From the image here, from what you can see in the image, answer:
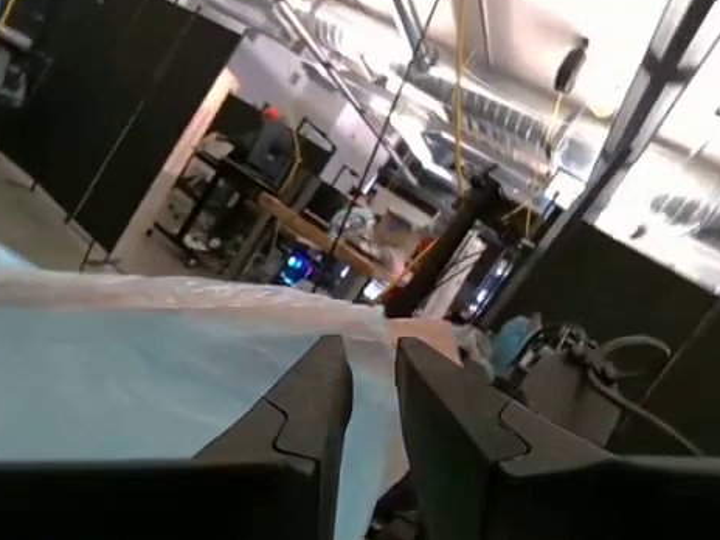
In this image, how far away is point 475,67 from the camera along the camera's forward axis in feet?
13.516

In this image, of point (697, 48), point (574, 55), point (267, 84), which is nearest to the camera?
point (697, 48)

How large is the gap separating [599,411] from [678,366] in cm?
199.8

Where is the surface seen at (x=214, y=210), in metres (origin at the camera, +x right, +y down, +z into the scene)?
(-1.142, -0.469, 3.890)

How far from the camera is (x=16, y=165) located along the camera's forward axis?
3331 mm

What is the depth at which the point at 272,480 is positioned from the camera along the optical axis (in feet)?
0.111

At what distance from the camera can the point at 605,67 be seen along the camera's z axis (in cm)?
340.3

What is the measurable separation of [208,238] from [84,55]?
4.935 ft

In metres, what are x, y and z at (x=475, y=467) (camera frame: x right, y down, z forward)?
(0.015, 0.026, 0.066)

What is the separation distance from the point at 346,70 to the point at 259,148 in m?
1.291

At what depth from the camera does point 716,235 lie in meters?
3.561

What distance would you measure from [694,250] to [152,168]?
3.730 meters

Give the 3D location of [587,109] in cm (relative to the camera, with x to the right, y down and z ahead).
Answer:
(169.7, -120.4, 385.7)

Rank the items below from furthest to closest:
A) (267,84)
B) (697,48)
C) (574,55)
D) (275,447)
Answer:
(267,84) → (574,55) → (697,48) → (275,447)

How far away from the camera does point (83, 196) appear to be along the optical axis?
327.2 centimetres

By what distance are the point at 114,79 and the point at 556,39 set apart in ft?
9.682

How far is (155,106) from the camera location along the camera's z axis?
3.179m

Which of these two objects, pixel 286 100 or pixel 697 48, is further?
pixel 286 100

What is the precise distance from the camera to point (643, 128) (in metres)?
2.380

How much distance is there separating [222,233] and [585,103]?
2923 mm

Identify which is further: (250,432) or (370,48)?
(370,48)

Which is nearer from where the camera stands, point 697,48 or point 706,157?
point 697,48

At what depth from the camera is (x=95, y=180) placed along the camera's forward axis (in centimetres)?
325.6
